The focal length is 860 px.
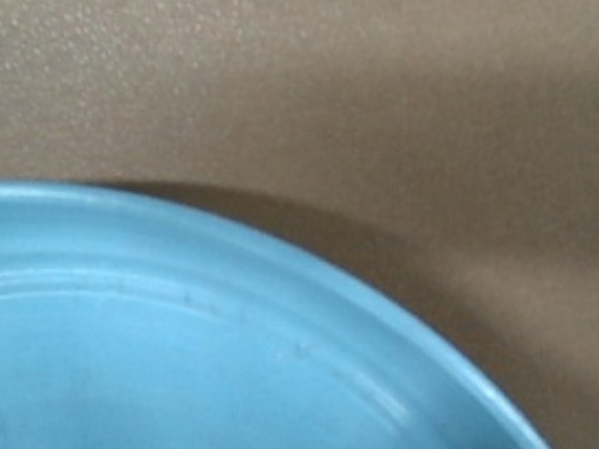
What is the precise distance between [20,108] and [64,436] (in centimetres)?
5.9

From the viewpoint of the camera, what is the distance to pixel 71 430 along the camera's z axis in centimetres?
15.3

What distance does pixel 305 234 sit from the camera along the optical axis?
0.148m

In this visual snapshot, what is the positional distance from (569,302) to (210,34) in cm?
7.5

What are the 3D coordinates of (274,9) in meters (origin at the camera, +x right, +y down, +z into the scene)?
(-0.004, -0.034, 0.143)

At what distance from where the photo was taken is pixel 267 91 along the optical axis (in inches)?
5.71

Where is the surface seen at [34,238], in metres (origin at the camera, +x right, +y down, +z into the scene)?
(-0.043, 0.002, 0.138)

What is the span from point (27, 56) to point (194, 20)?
0.030 meters

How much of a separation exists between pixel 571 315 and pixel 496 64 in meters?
0.044

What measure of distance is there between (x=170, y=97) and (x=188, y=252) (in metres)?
0.030

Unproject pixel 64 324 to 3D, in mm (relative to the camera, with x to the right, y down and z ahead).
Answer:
(-41, 18, 148)

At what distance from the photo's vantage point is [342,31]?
14.3 centimetres

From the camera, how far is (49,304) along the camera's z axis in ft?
0.482

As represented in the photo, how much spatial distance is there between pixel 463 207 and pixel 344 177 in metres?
0.021

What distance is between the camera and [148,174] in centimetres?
14.9

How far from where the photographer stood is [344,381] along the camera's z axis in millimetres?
143

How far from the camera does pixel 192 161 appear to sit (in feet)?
0.486

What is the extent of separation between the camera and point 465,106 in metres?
0.142
